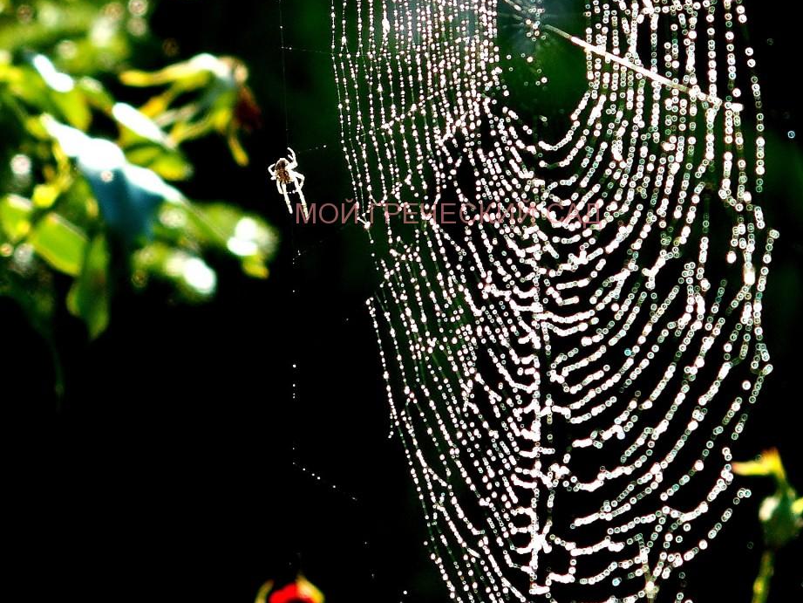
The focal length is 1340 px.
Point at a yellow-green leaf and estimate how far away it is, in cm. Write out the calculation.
Pixel: (91, 288)
Edges: (90, 338), (98, 235)
Apparent span = √((98 − 90)² + (338 − 235)²) = 103 px
Physical span ≈ 3.4 cm
Depth = focal length × physical span / apparent span = 1340 × 3.4 / 103 = 44.2 cm
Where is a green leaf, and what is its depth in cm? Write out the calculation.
Pixel: (114, 180)
Edges: (44, 115), (153, 219)
Apparent span = √((153 − 44)² + (219 − 115)²) = 151 px
Physical span ≈ 4.5 cm
Depth = focal length × physical span / apparent span = 1340 × 4.5 / 151 = 39.9 cm
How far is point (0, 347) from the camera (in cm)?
57.8
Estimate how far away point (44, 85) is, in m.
0.453
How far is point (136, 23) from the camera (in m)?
0.561
